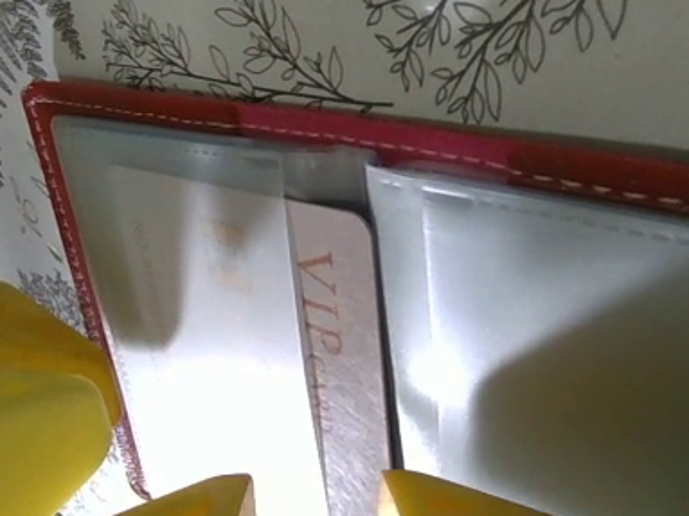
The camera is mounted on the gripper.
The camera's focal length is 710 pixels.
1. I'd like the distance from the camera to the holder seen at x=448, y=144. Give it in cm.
about 8.0 centimeters
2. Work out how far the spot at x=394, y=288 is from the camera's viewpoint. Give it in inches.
about 3.7 inches
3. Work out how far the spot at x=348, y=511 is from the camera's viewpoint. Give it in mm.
about 126 millimeters
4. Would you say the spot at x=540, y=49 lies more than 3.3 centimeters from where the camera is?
yes
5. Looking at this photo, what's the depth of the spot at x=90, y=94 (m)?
about 0.124 meters
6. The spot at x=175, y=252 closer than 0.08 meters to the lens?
no
